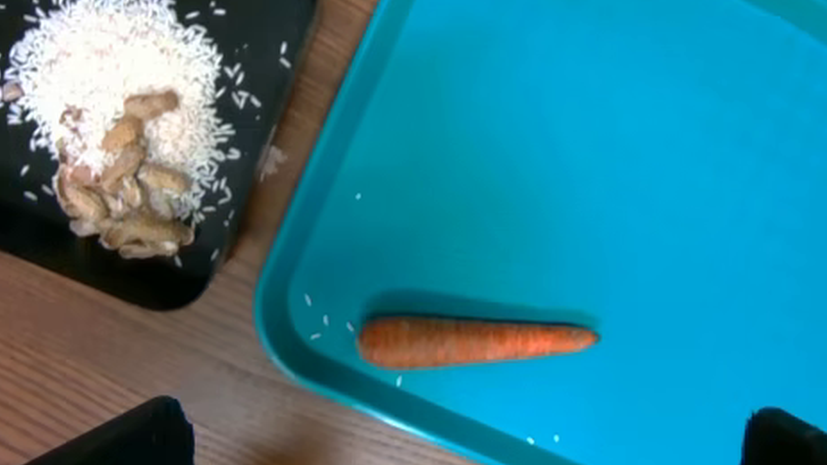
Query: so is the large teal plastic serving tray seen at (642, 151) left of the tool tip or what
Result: Nope.
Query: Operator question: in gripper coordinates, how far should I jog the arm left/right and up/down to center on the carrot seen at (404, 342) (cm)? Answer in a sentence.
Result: The in-plane displacement from the gripper axis to the carrot seen at (404, 342) amounts to 3.3 cm left and 11.5 cm down.
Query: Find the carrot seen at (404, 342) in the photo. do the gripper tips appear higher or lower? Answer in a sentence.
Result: The gripper tips are lower in the photo.
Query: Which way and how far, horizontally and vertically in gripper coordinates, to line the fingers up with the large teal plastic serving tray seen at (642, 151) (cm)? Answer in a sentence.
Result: It's 9.5 cm right and 3.1 cm down in the gripper's frame.
